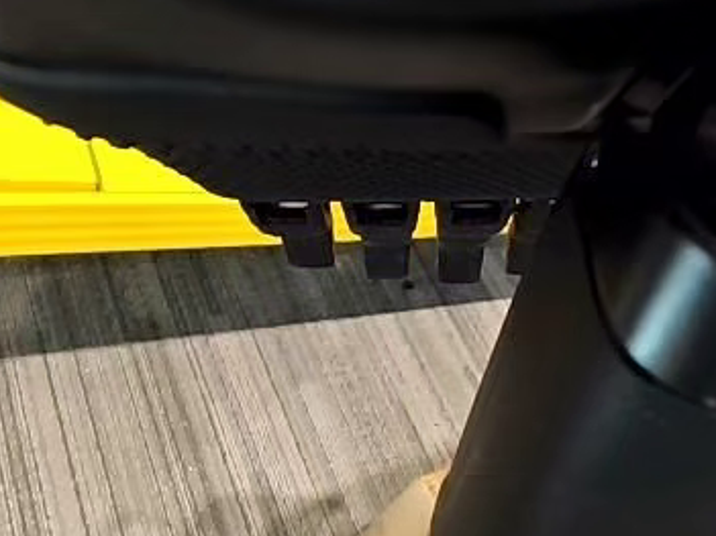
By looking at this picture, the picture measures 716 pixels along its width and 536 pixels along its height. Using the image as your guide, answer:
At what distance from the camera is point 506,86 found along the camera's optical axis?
2.28 inches

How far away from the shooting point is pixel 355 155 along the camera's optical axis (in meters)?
0.081

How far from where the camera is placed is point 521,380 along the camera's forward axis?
79 mm

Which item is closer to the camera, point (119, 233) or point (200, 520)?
point (119, 233)

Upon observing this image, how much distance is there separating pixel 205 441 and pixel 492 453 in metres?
0.545

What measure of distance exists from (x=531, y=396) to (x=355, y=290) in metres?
0.686

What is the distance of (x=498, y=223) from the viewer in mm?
115

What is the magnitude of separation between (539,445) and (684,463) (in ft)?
0.056

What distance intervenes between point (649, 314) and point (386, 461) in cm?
58.7

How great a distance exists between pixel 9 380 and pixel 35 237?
0.736 ft

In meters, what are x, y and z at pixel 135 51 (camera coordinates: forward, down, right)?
(0.060, -0.019, -0.020)

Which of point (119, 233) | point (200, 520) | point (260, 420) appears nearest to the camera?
point (119, 233)

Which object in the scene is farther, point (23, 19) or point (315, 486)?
point (315, 486)

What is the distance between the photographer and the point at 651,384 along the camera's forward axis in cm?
6.5

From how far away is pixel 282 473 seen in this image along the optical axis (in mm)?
581

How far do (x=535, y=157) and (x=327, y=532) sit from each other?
54.6 centimetres

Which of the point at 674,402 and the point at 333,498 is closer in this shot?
the point at 674,402

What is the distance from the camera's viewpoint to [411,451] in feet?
2.068

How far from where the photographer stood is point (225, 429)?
0.598 meters

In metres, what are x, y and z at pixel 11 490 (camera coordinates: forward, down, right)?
(0.525, 0.183, -0.280)

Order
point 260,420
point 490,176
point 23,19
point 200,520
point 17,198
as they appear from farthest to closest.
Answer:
point 260,420, point 200,520, point 17,198, point 490,176, point 23,19

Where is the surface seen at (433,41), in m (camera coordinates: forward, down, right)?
(0.054, -0.019, 0.007)

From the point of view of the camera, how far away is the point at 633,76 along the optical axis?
55 millimetres
